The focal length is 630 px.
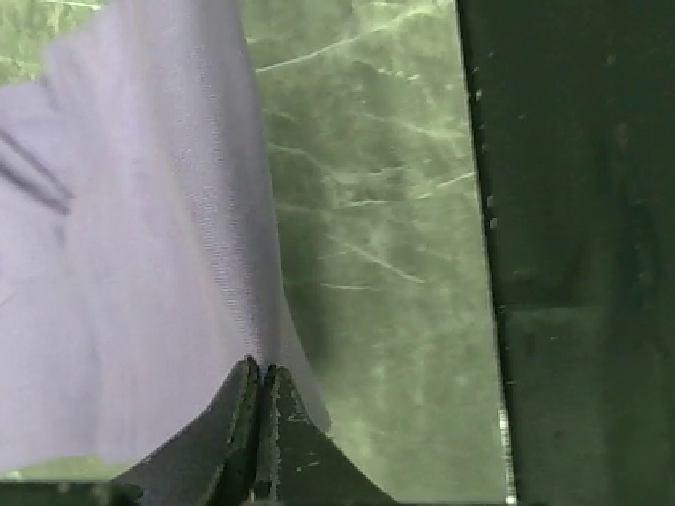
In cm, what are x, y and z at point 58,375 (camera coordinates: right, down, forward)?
(-14.3, 6.2, 30.9)

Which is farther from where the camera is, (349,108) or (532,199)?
(349,108)

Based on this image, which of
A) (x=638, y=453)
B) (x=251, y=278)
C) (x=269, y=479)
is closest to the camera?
(x=269, y=479)

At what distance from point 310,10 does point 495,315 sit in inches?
7.20

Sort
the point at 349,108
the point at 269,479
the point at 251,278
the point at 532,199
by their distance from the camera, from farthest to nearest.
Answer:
the point at 349,108
the point at 532,199
the point at 251,278
the point at 269,479

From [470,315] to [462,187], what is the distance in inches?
2.43

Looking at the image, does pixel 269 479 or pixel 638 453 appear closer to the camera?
pixel 269 479

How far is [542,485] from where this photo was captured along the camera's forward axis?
27.5 cm

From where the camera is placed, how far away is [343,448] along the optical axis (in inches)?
11.40

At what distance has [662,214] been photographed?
291 mm

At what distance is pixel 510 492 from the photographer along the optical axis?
27.7cm

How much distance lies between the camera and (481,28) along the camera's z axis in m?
0.32

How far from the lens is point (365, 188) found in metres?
0.31

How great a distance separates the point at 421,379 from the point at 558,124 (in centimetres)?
13.5

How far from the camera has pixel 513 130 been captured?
12.16 inches

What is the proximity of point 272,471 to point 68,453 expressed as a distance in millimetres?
264

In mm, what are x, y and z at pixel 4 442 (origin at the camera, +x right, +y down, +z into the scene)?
(-173, 98, 306)

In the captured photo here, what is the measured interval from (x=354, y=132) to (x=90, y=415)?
0.20m

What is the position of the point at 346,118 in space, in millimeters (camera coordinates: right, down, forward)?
(4, -67, 323)

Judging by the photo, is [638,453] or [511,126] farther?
[511,126]

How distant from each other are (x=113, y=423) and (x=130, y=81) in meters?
0.17

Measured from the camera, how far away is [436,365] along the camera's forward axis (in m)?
0.29

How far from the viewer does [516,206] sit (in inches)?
11.87
